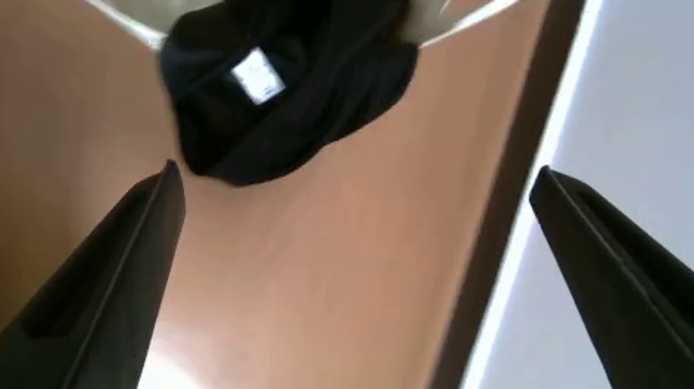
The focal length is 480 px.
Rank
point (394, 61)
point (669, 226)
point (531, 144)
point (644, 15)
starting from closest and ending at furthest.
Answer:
point (394, 61), point (669, 226), point (644, 15), point (531, 144)

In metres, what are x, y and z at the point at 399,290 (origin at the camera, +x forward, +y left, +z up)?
(0.733, -0.079, -0.146)

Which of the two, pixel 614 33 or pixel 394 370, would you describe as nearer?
pixel 614 33

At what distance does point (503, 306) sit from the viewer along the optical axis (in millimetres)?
656

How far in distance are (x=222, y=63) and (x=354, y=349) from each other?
0.518 m

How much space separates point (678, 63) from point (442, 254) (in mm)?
379

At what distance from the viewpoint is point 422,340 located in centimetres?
74.9

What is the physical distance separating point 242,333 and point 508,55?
0.565 m

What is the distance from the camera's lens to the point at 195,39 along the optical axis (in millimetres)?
331

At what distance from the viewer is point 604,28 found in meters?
0.625

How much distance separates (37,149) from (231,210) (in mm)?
257

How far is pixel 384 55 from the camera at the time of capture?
13.42 inches

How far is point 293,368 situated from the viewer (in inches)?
27.69

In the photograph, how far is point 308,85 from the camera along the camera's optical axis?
0.333 metres

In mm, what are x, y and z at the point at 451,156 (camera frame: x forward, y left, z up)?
(732, -155, 56)

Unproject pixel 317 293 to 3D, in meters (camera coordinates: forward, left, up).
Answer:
(0.703, 0.043, -0.145)

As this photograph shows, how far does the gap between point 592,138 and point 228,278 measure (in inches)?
19.71

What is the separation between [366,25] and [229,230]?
41.0 cm

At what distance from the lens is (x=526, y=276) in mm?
631

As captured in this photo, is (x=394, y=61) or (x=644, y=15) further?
(x=644, y=15)

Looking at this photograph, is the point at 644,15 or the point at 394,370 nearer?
the point at 644,15

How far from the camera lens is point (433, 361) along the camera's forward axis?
2.481 ft

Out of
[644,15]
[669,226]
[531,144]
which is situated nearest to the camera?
[669,226]
